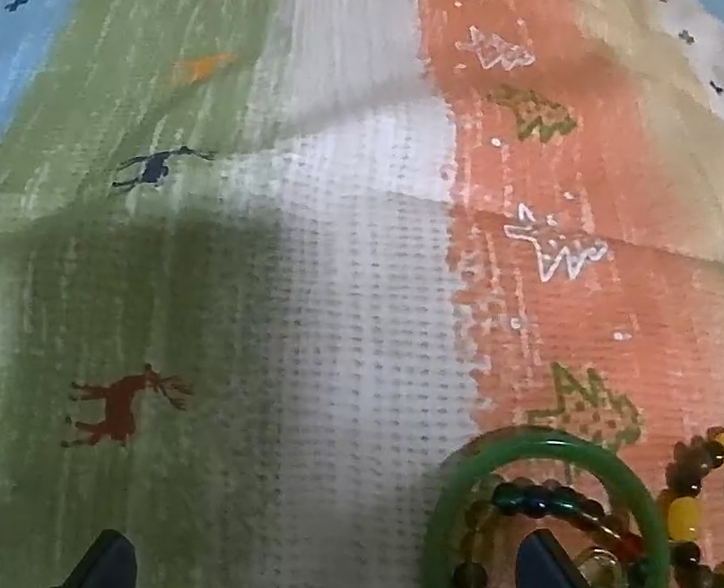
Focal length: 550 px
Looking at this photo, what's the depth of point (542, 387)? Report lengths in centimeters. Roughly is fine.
16 centimeters.
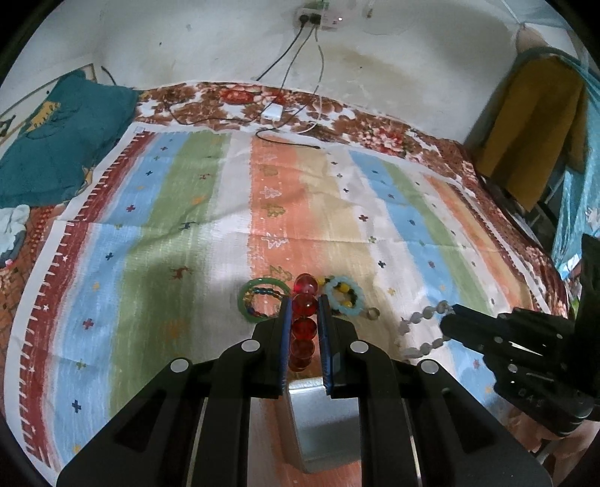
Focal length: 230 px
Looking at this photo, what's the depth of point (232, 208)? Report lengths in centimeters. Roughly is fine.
39 centimeters.
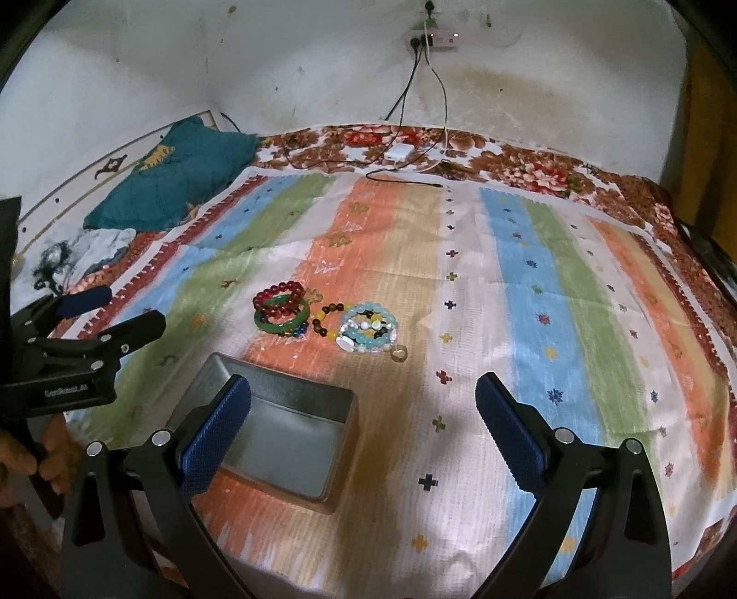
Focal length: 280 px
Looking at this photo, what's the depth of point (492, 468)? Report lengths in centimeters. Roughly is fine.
20 centimeters.
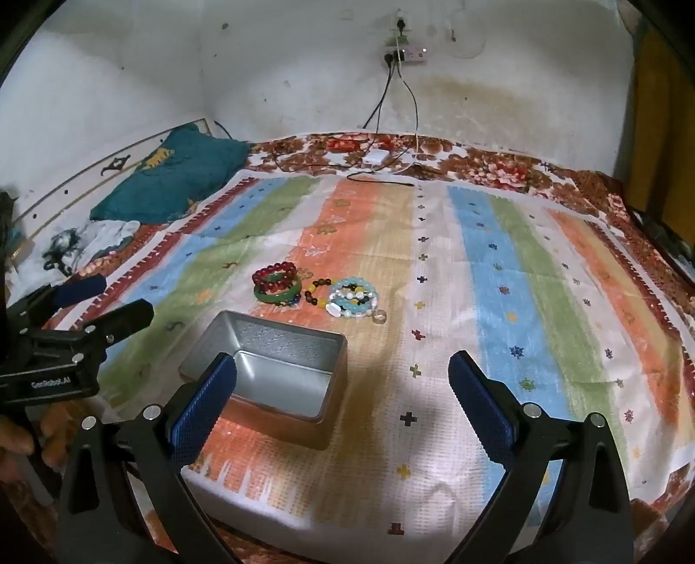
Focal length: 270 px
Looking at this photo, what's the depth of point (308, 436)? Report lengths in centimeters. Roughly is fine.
19 centimeters.
